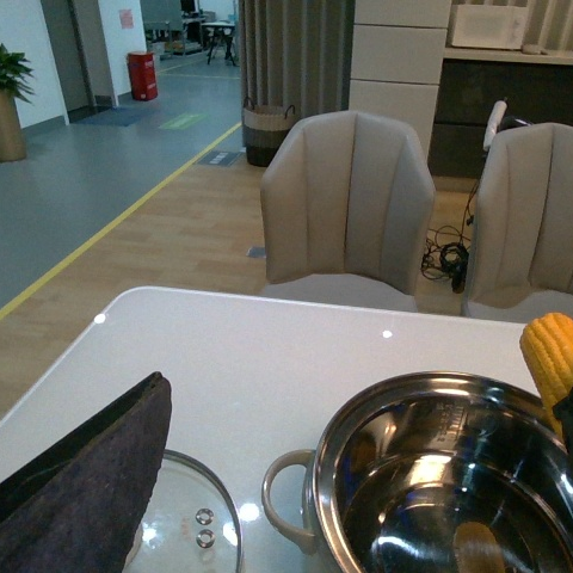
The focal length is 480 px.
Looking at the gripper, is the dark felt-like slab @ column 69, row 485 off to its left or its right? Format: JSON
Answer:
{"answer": "left"}
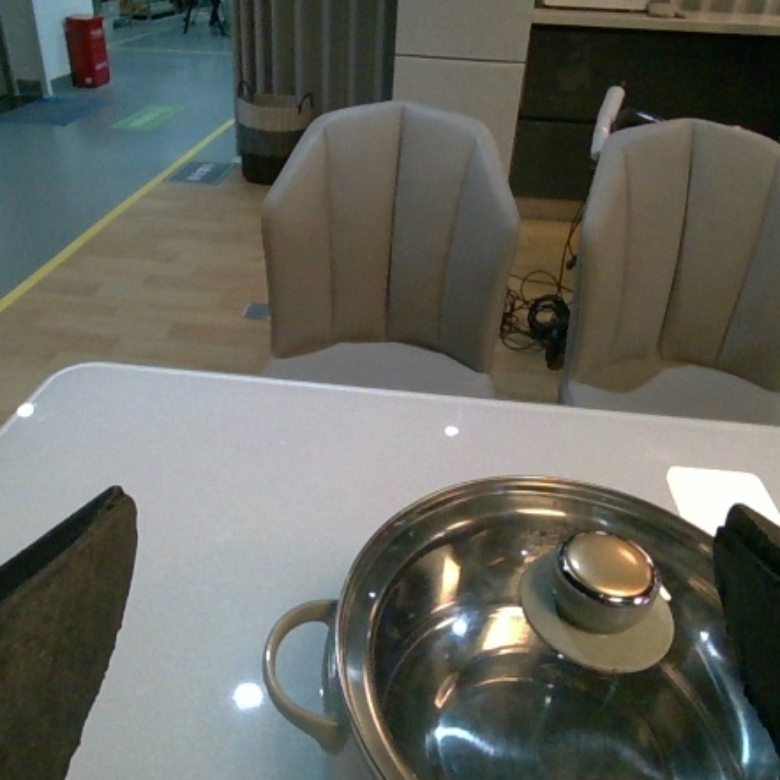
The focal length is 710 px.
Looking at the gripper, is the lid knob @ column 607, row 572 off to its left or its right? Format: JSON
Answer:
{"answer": "right"}
